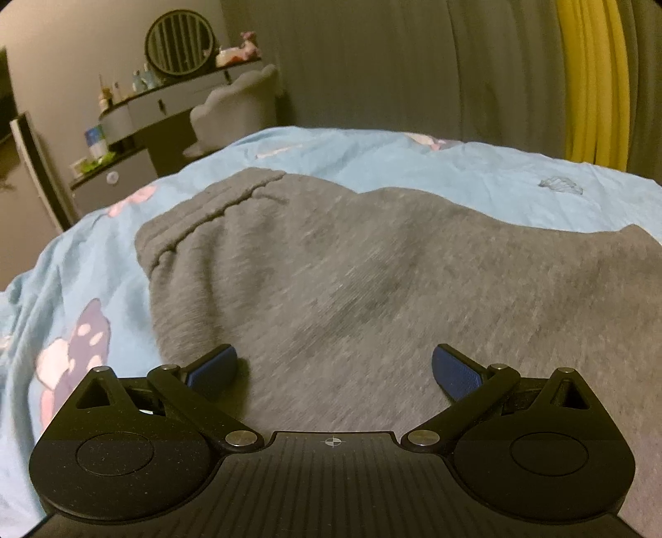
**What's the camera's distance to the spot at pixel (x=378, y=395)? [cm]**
Roughly 13cm from the viewpoint.

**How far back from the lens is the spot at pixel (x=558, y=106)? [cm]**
Roughly 69cm from the viewpoint.

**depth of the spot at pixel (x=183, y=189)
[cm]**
It's 43cm away.

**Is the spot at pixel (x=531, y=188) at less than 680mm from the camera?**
yep

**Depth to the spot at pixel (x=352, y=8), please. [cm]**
Roughly 91cm.

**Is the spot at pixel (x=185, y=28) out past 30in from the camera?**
yep

